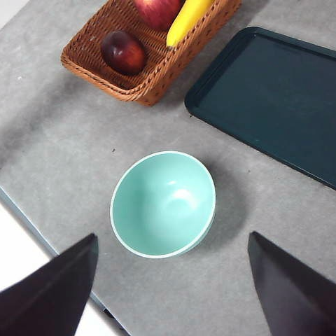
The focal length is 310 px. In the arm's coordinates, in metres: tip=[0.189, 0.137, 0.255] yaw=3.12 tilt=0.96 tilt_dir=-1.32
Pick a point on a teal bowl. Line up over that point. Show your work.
Teal bowl: at (163, 203)
Spot straight below the gripper: (254, 311)
Offset right in the image: about -0.093 m
Offset up in the image: about 0.122 m
Image right, in the arm's axes = (cos(yaw), sin(yaw)) = (cos(3.12), sin(3.12)) = (-1.000, 0.022)
Image up, in the arm's axes = (-sin(yaw), cos(yaw)) = (-0.022, -1.000)
Move = offset right * image right + offset up * image up = -0.093 * (-1.000, 0.022) + 0.122 * (-0.022, -1.000) = (0.090, -0.124) m
New position = tip + move = (0.189, 0.137) + (0.090, -0.124) = (0.279, 0.013) m
Distance to move = sqrt(0.090^2 + (-0.124)^2) = 0.153 m
Already lined up (within 0.02 m)? 0.153 >= 0.02, so no
